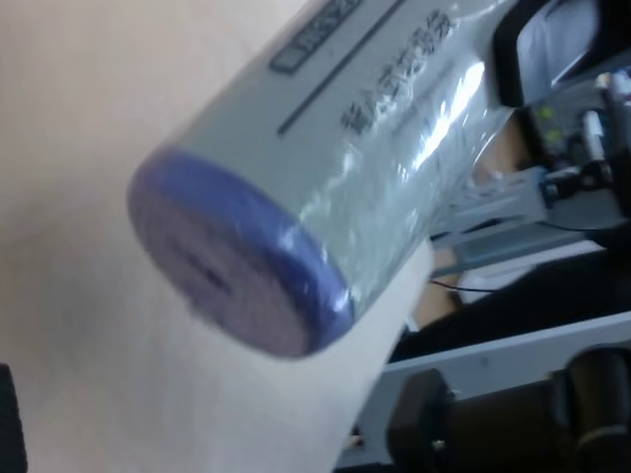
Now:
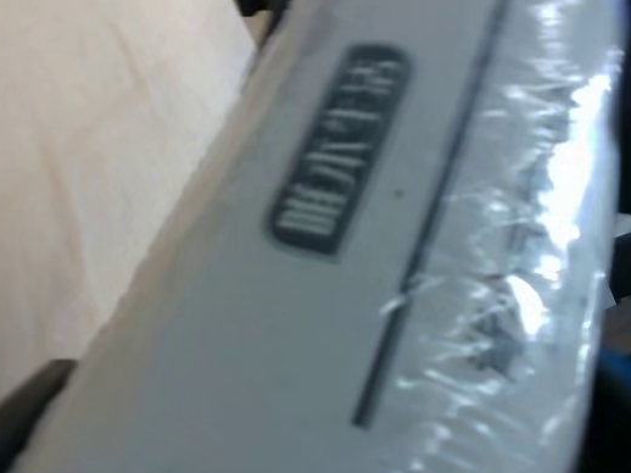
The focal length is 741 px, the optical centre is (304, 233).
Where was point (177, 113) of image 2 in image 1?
hidden
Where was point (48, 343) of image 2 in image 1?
[165, 292]
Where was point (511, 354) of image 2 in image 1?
moved
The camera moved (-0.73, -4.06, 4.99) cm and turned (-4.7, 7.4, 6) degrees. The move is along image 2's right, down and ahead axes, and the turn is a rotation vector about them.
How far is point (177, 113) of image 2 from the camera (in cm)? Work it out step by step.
Same point in image 1: hidden, so can't triangulate
Depth by eye ~ 52.6 cm
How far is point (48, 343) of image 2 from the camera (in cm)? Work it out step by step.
Same point in image 1: (165, 292)
Lens distortion: small
Without the rotation = (165, 292) rotated by (4.7, -7.4, -6) degrees = (68, 252)
Parallax in y = 252 - 343 = -91 px
Pixels from centre = 252 - 233 = 19 px
Depth = (focal length * move down - pixels from centre * move ahead) / parallax = (741 * (-4.06) - 19 * 4.99) / (-91) = (-3008.46 - 94.81) / (-91) = -3103.27 / (-91) = 34.1 cm
